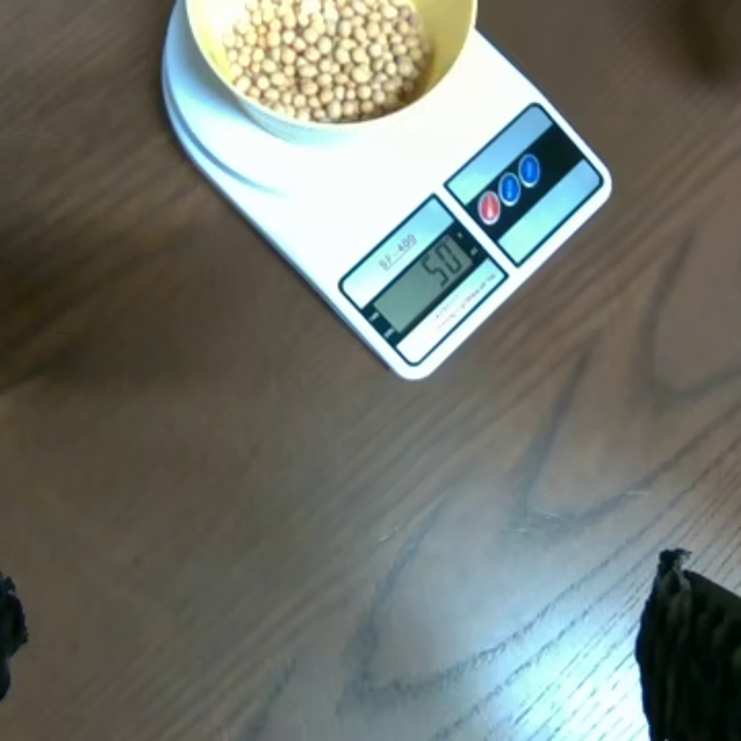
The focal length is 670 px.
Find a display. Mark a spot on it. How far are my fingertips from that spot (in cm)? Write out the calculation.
Where the fingertips would meet: pixel (327, 607), depth ≈ 9.5 cm
Display: pixel (441, 266), depth ≈ 32.8 cm
Ahead = object depth - fingertip depth = 32.8 - 9.5 = 23.3 cm
Right of the fingertips ≈ 5.3 cm
Down from the fingertips ≈ -8.5 cm
Distance = sqrt(ahead^2 + right^2 + down^2) = sqrt(23.3^2 + 5.3^2 + (-8.5)^2) = 25.4 cm
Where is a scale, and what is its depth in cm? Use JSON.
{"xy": [418, 217], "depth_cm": 32.7}
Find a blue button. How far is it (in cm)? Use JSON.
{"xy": [527, 167], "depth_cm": 33.6}
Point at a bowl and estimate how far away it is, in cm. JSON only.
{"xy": [441, 31], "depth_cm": 29.9}
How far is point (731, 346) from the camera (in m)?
0.350
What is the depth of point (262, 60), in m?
0.302
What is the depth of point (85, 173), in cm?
34.4
